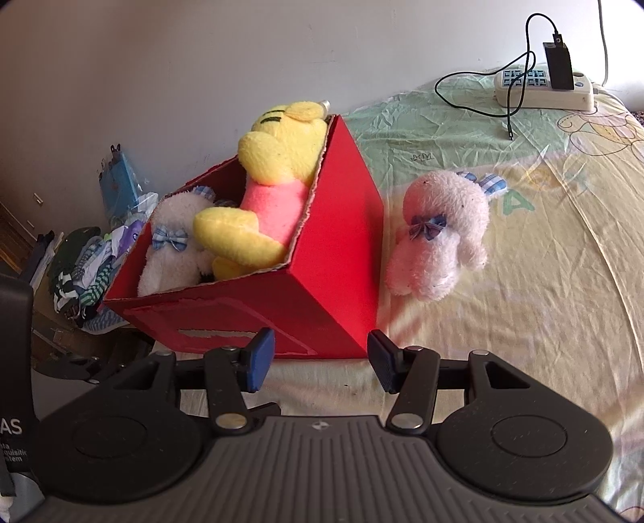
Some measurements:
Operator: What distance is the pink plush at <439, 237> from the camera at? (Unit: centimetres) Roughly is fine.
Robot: Approximately 23 cm.
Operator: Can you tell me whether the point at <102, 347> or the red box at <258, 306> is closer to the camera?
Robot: the red box at <258, 306>
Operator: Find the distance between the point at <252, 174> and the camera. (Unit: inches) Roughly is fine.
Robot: Its depth is about 8 in.
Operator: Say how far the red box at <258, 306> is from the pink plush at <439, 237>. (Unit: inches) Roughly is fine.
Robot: Around 6 in.
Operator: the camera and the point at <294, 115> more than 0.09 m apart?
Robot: Yes
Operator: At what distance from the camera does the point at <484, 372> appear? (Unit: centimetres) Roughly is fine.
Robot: I'd say 7 cm.
